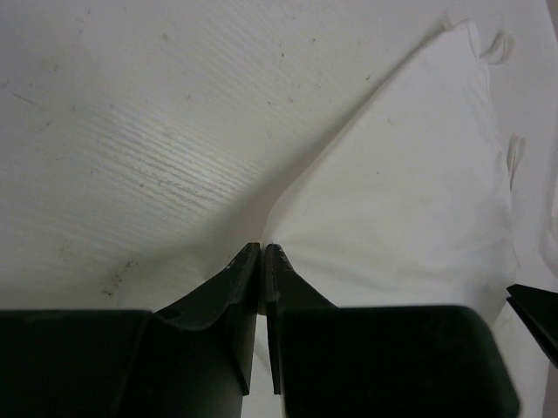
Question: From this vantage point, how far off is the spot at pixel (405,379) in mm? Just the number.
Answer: 30

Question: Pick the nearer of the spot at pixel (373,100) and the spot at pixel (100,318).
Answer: spot at pixel (100,318)

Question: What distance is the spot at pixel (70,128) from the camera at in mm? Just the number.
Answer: 125

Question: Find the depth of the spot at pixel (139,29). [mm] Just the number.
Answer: 139

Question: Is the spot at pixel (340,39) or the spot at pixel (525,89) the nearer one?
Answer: spot at pixel (340,39)

